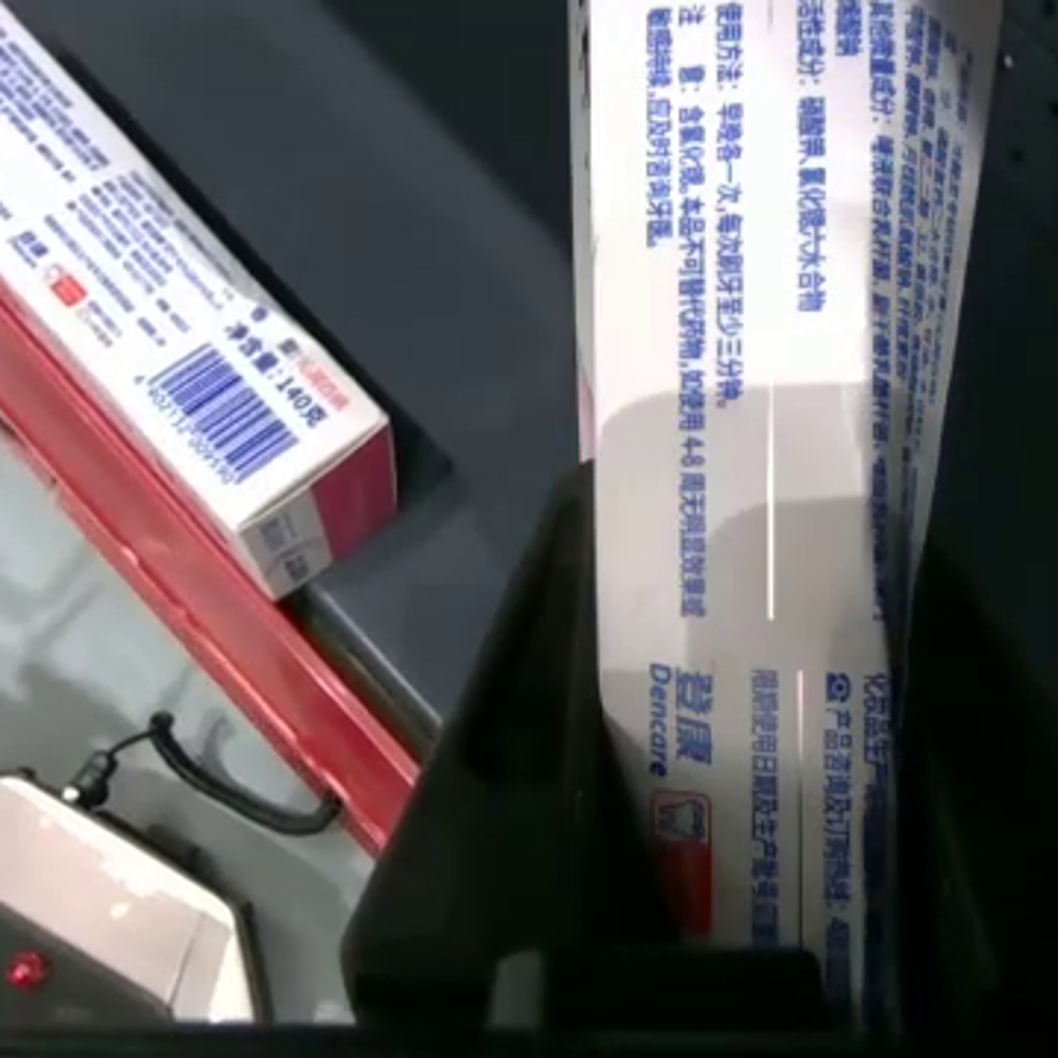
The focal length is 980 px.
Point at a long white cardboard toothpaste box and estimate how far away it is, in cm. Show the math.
Location: (221, 383)
Edge pixels: (21, 302), (159, 179)
Span in pixels = sqrt((159 - 21)^2 + (302 - 179)^2) = 185 px
Actual span: about 4.3 cm
Distance = focal length * actual span / span in pixels = 980 * 4.3 / 185 = 22.8 cm
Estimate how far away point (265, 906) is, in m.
1.052
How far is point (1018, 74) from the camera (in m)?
0.342
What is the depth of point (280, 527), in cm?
22.3
